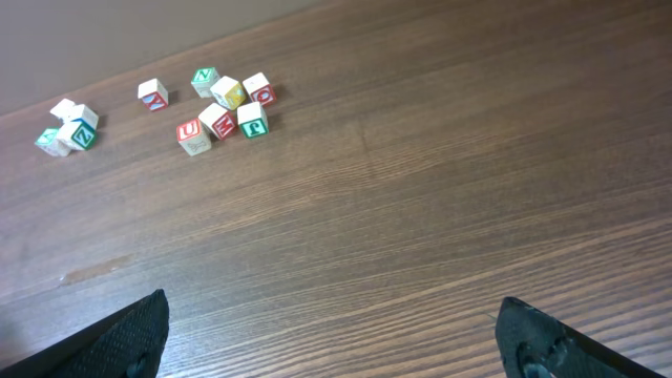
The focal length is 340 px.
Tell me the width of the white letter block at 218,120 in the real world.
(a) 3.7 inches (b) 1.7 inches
(b) 1.7 inches
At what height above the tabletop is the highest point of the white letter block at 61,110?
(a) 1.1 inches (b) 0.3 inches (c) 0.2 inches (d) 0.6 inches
(a) 1.1 inches
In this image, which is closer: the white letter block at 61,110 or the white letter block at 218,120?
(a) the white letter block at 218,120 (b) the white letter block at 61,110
(a) the white letter block at 218,120
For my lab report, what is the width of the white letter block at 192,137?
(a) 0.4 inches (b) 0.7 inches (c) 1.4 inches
(c) 1.4 inches
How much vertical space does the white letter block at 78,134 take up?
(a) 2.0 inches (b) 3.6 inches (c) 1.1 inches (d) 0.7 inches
(c) 1.1 inches
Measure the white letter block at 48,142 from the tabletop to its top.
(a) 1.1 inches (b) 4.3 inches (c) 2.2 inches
(a) 1.1 inches
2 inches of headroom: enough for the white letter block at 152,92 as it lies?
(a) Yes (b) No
(a) Yes
